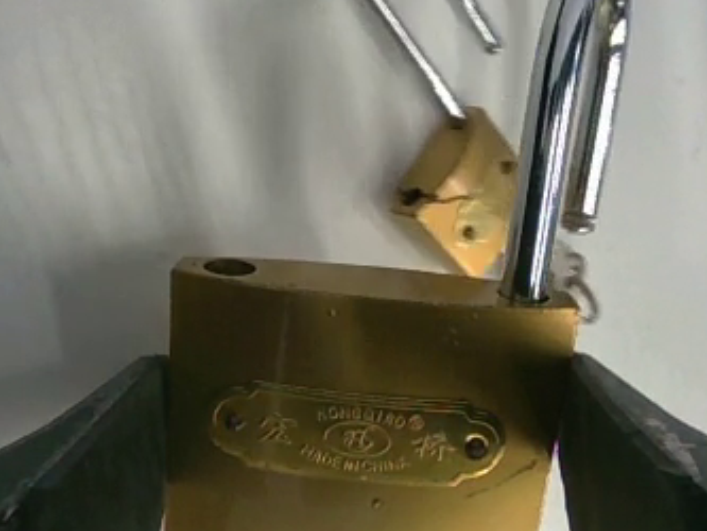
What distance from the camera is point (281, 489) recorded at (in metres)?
0.133

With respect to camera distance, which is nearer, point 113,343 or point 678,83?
point 113,343

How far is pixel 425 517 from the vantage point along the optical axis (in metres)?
0.132

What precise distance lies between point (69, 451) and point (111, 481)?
1.0 centimetres

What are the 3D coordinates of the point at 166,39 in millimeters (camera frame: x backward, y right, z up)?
(-143, -32, 39)

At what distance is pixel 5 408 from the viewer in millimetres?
138

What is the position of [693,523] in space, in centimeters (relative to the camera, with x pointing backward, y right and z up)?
(-8.1, 3.4, -2.5)

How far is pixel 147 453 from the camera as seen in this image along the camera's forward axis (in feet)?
0.406

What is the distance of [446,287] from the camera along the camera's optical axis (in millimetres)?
139

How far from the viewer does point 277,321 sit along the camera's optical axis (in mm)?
130

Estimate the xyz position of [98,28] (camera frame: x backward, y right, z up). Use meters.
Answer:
(-0.135, -0.041, 0.038)

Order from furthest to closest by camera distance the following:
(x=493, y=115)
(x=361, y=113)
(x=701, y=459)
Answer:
(x=493, y=115) → (x=361, y=113) → (x=701, y=459)

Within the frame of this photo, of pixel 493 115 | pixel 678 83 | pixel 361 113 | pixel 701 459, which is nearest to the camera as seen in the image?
pixel 701 459

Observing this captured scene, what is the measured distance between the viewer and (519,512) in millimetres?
135

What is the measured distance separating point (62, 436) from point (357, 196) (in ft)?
0.285

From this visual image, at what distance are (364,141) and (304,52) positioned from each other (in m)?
0.023

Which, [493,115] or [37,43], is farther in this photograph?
[493,115]

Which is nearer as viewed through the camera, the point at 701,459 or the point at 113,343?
the point at 701,459

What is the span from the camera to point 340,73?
0.165 meters

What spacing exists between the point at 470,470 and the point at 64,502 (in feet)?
0.214

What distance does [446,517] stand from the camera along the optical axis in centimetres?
13.3

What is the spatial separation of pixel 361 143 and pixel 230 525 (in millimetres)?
80

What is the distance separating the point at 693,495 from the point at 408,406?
5.5cm
